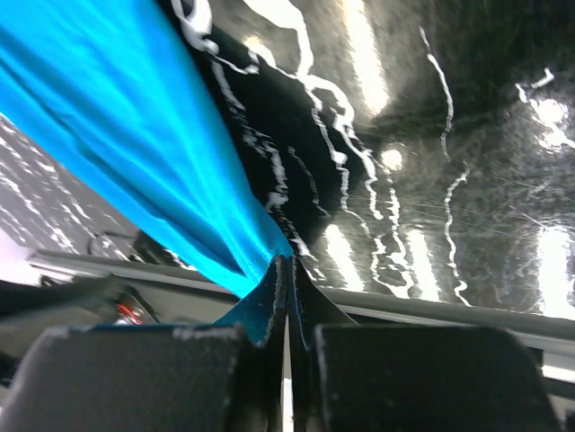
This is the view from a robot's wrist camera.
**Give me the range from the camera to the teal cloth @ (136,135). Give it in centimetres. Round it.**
24 centimetres.

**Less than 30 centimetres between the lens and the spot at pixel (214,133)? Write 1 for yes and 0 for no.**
1

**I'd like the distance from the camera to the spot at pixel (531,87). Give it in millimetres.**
119 millimetres.

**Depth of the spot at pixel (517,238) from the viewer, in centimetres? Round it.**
16 centimetres.

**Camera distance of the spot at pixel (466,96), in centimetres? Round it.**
13 centimetres.

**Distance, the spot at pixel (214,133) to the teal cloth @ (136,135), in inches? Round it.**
3 inches.

